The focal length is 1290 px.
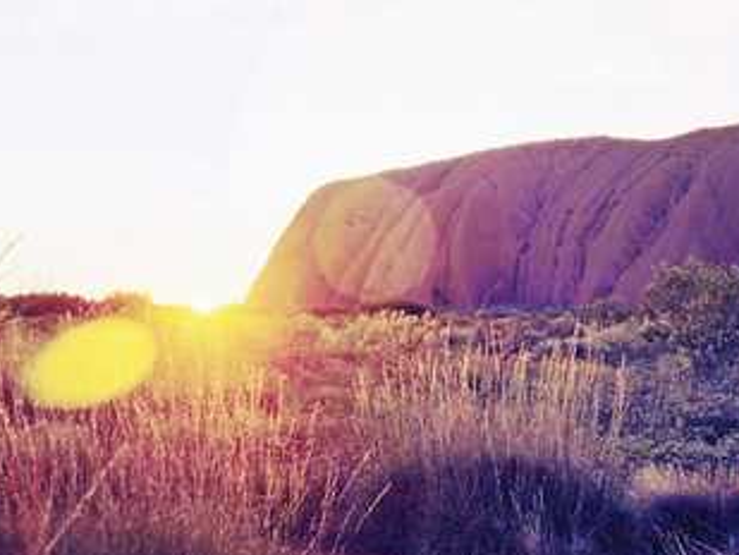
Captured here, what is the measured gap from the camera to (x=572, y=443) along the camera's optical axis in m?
8.12

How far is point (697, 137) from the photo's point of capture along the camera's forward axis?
230ft

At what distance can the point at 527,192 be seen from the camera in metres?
74.3

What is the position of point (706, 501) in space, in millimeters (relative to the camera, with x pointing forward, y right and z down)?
(8164, 2163, 1429)

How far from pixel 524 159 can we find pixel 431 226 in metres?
7.14

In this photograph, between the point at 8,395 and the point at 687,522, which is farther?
the point at 8,395

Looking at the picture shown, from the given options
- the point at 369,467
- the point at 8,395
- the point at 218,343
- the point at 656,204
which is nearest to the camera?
the point at 369,467

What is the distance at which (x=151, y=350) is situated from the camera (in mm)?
17274

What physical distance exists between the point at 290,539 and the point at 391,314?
2824cm

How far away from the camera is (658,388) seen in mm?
15530

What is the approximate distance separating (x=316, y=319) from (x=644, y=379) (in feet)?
63.4

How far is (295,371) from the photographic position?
1796 centimetres

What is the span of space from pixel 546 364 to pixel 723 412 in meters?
3.83

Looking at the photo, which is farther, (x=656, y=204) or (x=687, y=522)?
(x=656, y=204)

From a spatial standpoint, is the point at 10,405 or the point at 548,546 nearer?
the point at 548,546

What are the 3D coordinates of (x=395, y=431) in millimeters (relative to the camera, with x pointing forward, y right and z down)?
(8657, 192, 1018)

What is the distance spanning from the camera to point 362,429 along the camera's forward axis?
9353 millimetres

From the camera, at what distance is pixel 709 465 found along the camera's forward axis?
34.2 feet

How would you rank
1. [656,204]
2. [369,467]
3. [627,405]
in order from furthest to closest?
[656,204] > [627,405] > [369,467]

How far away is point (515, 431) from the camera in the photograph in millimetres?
8224

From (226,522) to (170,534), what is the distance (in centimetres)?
36

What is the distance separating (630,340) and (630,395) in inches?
308

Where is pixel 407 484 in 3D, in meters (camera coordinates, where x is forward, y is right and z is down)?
(8.22, 0.26, 1.30)
